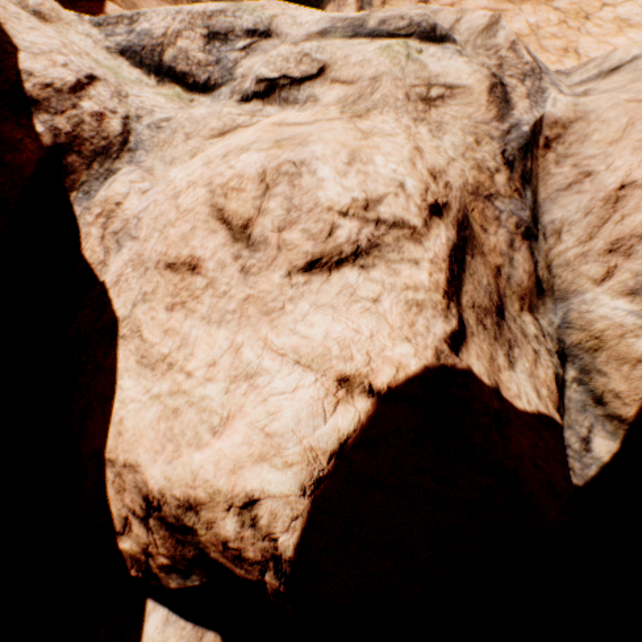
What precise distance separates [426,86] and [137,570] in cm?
450

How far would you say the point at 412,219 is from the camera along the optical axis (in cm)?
243

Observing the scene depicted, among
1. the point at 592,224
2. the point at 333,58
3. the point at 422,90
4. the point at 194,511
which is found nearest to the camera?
the point at 194,511

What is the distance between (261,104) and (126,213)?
6.23 ft

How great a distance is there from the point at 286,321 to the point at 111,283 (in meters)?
1.97

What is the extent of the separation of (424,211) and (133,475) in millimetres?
2391

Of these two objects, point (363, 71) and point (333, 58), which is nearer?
point (363, 71)

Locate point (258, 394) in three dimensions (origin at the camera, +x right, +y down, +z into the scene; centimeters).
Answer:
(-33, 38, 224)

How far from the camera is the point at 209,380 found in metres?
2.44

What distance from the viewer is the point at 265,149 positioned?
9.00 ft

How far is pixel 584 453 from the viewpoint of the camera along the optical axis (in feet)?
10.6

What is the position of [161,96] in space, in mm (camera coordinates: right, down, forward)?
(-1994, -2797, 5009)

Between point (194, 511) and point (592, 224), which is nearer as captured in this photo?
point (194, 511)

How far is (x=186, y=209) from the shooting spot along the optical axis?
2936 millimetres

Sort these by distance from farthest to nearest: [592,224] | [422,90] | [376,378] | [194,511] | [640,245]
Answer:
[422,90] > [592,224] > [640,245] > [194,511] > [376,378]

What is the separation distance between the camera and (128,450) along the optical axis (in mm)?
2657

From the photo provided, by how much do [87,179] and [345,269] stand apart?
138 inches

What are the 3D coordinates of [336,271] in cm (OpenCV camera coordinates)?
(8, -28, 231)

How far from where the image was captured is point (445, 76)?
3.83m

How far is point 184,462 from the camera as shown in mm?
2361

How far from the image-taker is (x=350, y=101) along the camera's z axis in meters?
3.76

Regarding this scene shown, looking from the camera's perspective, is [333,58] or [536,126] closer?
[536,126]

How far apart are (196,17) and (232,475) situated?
5884mm
